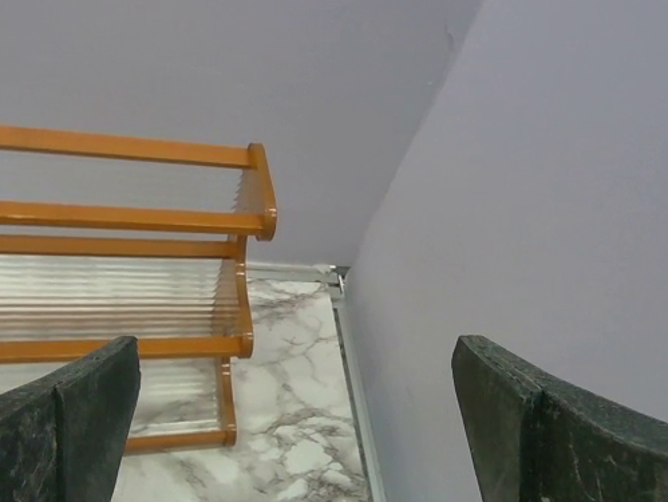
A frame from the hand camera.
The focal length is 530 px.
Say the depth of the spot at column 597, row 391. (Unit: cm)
39.0 centimetres
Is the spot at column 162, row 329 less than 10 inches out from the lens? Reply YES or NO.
NO
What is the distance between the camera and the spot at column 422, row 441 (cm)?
61.4 centimetres
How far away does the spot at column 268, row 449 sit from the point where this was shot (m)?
0.620 metres
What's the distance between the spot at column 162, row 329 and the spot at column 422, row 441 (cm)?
35.7 centimetres
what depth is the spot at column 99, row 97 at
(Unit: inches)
22.6 inches
